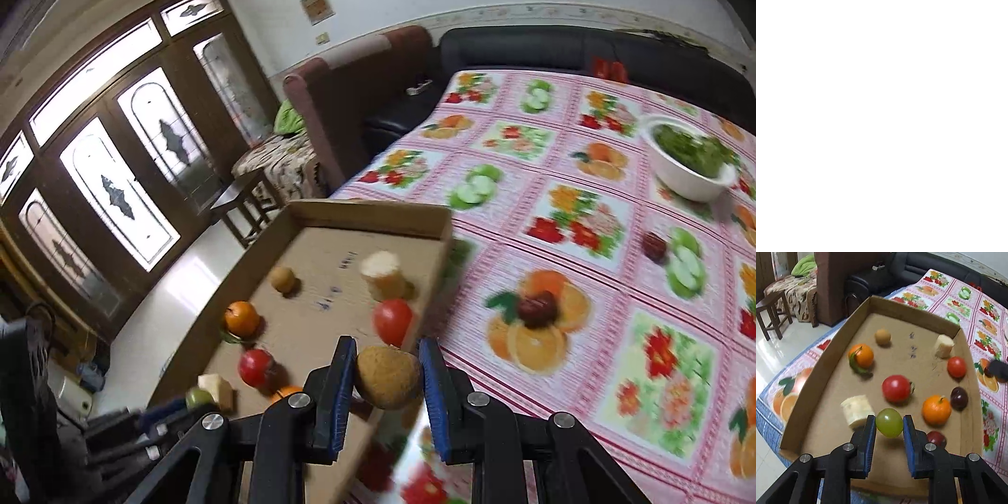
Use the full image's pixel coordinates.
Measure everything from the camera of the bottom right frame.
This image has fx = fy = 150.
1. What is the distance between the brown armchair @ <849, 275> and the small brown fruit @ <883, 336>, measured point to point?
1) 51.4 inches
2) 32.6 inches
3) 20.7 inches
1
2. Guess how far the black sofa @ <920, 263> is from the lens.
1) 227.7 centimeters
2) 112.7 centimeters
2
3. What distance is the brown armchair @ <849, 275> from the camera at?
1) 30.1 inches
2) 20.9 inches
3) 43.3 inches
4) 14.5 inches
3
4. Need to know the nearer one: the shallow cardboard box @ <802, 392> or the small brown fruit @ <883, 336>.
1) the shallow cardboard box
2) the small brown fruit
1
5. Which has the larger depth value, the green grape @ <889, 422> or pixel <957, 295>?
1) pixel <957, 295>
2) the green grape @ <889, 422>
1
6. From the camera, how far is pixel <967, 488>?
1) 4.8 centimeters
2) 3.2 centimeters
1
